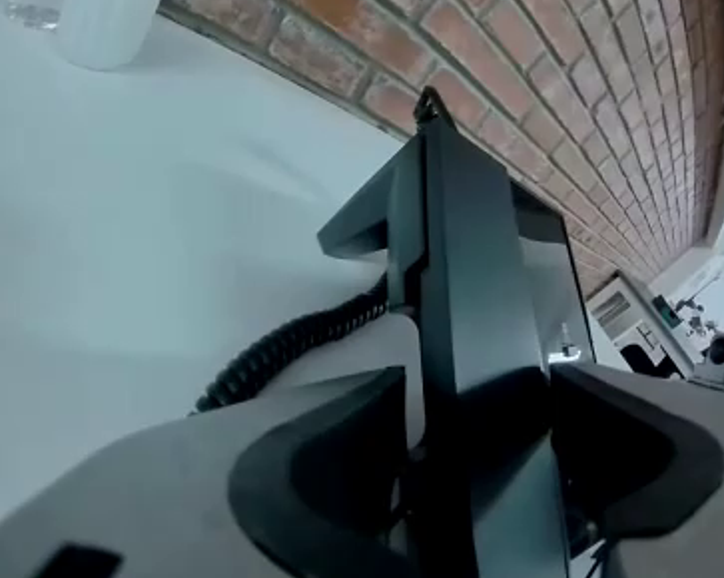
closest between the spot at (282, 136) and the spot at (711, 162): spot at (282, 136)
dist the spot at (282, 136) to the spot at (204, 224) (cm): 12.6
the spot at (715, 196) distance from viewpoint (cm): 79.9
